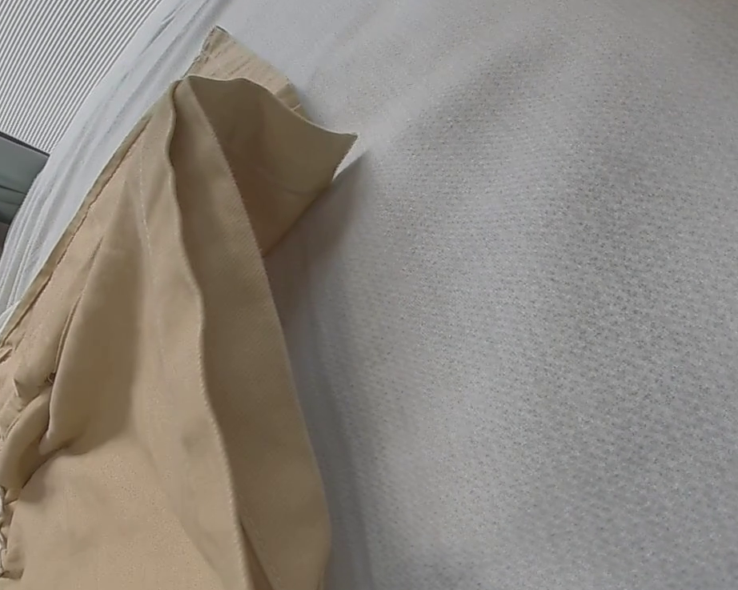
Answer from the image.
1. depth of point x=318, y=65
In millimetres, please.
191 mm
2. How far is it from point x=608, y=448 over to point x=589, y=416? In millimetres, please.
7 mm
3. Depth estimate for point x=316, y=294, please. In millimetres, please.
131 mm
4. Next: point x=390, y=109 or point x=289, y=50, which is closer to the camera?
Point x=390, y=109
